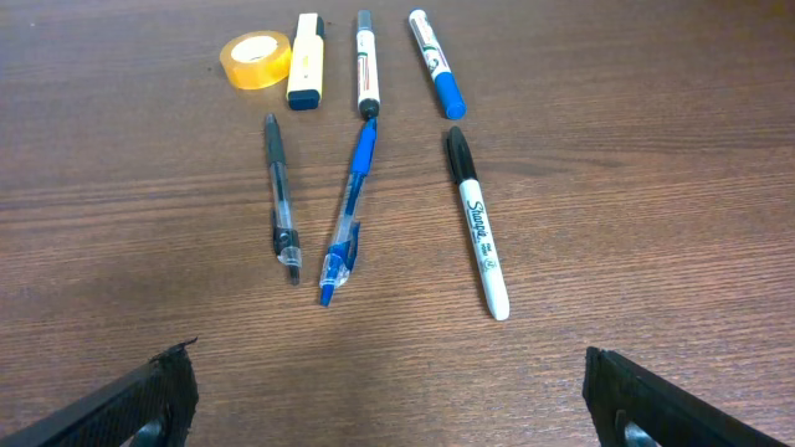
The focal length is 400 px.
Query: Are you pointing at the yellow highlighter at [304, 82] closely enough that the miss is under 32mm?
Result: no
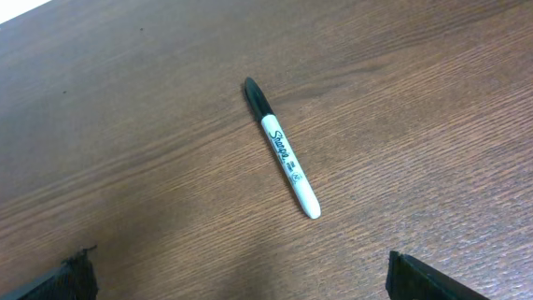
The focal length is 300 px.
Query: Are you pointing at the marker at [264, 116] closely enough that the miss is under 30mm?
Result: yes
